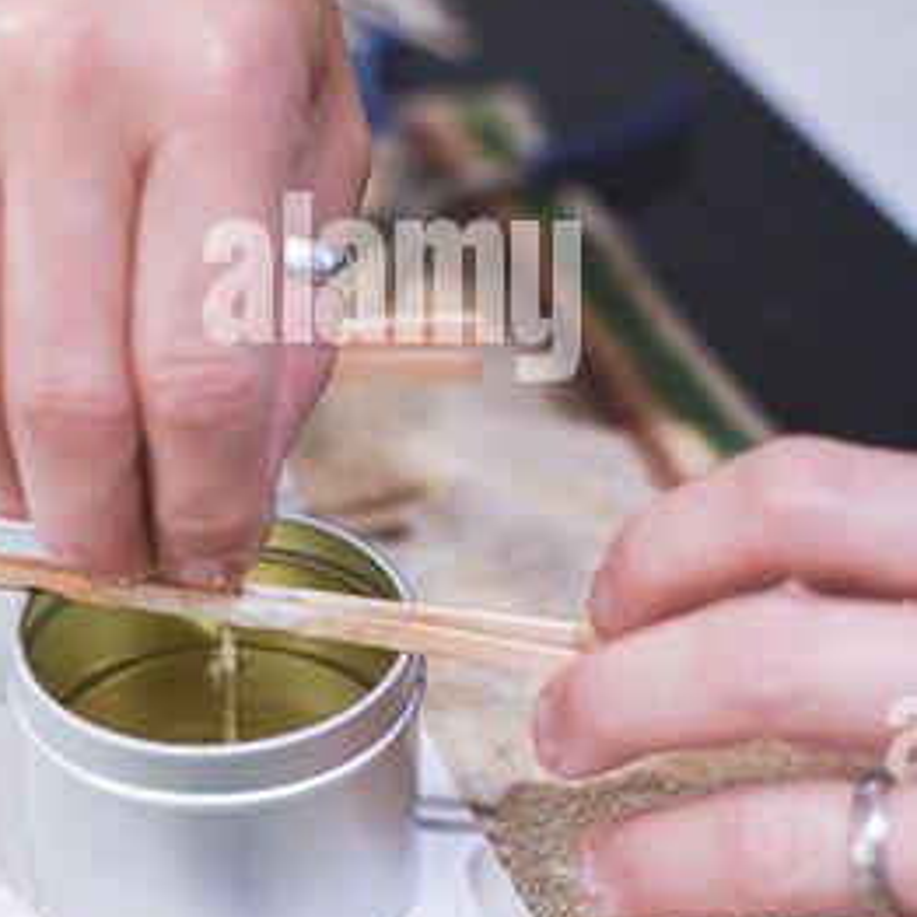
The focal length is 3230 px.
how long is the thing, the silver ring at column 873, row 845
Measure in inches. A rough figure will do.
1

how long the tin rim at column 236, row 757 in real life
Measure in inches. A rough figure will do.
3

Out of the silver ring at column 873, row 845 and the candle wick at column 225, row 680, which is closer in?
silver ring

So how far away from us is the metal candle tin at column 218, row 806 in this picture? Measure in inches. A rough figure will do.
22

